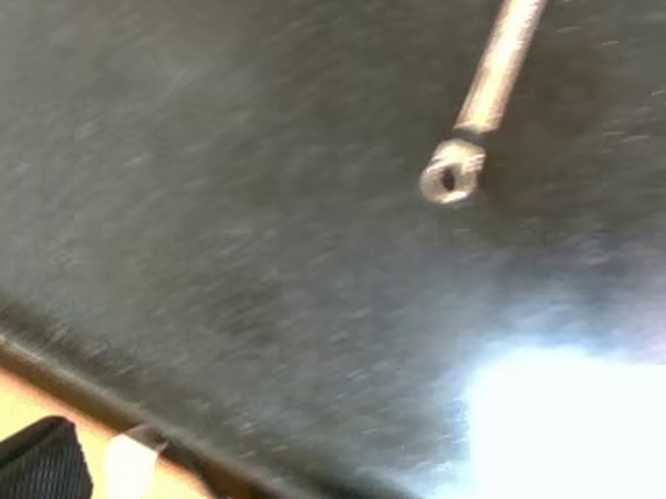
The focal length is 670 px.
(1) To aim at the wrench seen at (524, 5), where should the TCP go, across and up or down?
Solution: right 4.3 cm and up 2.5 cm
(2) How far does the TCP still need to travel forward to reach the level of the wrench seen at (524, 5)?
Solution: 23.0 cm
